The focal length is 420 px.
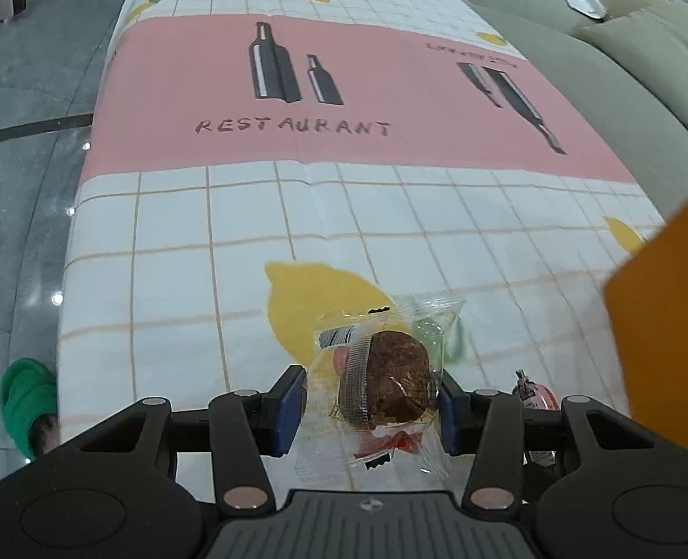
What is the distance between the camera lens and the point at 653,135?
55.8 centimetres

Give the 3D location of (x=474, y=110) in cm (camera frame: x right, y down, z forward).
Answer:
(13.8, -18.1, 40.8)

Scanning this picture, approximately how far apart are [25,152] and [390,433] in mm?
1030

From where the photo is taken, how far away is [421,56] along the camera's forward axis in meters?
0.459

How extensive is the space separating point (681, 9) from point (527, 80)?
32.24 inches

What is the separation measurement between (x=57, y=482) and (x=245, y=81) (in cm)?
35.8

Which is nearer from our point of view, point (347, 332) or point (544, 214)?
point (347, 332)

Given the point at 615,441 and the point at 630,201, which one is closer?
the point at 615,441

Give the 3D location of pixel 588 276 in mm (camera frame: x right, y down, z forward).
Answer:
(200, -3, 305)

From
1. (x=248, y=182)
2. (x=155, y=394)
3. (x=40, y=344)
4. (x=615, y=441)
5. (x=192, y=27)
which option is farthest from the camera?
(x=40, y=344)

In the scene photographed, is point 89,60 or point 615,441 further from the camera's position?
point 89,60

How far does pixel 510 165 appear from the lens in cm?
36.4

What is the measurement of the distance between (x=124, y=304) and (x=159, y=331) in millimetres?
27

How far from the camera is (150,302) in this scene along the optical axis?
212mm

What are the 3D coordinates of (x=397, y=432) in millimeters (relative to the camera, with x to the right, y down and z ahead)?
(17, 51, 133)

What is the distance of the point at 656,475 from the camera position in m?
0.053

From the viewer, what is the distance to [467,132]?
0.377m

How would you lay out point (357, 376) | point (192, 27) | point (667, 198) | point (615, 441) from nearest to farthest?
point (615, 441) < point (357, 376) < point (192, 27) < point (667, 198)

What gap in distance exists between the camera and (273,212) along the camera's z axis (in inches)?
10.36

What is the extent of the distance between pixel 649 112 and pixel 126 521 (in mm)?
922

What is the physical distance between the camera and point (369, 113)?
353mm

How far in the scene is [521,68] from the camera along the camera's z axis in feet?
1.757

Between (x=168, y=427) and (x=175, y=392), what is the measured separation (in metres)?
0.113
